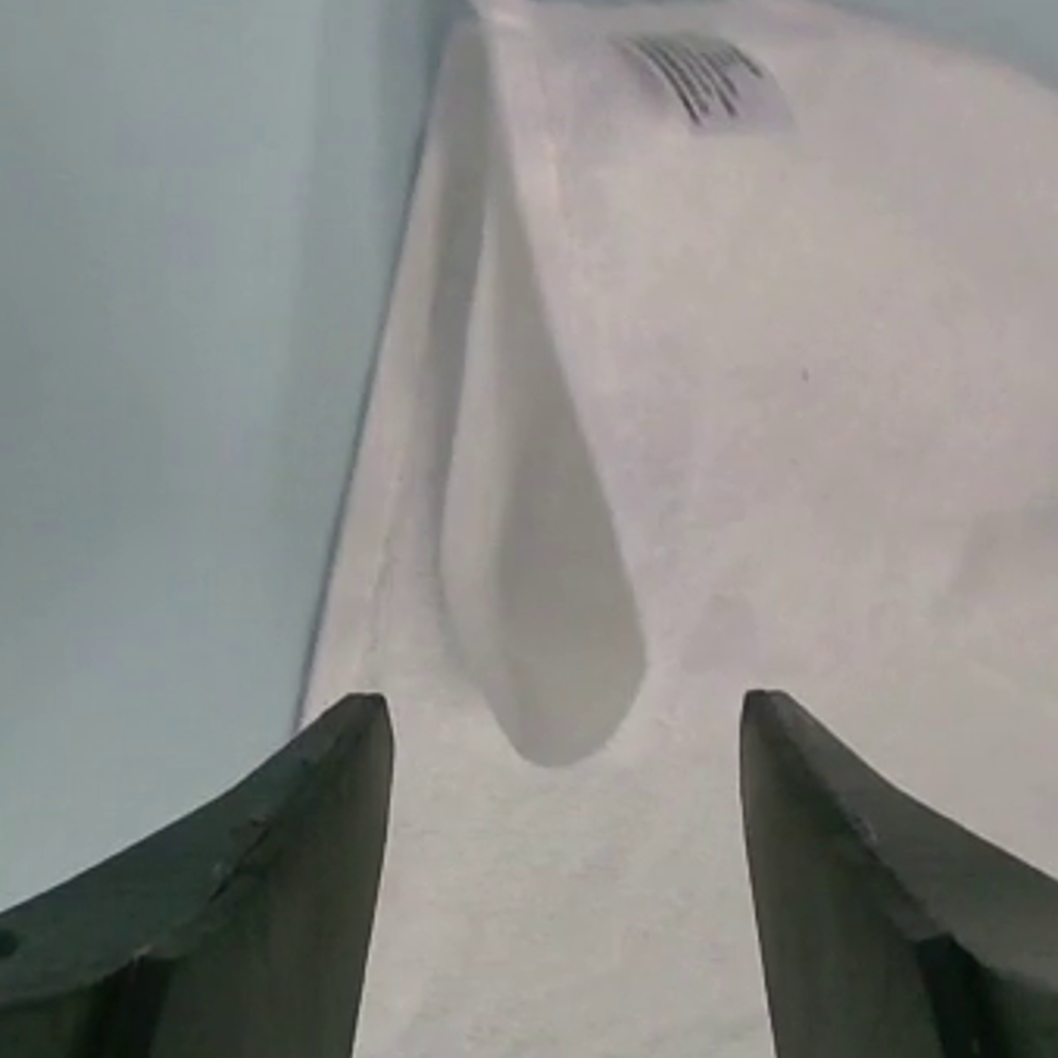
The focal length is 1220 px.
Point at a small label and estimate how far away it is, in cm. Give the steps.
Position in the image: (706, 76)
Edges: (705, 35), (705, 129)
Apparent size = 129 - 35 = 94 px
Real size ≈ 2.0 cm
Depth = focal length * real size / apparent size = 1220 * 2.0 / 94 = 26.0 cm
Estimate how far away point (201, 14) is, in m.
0.195
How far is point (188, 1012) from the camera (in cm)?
7.2
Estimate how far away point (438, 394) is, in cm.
22.6
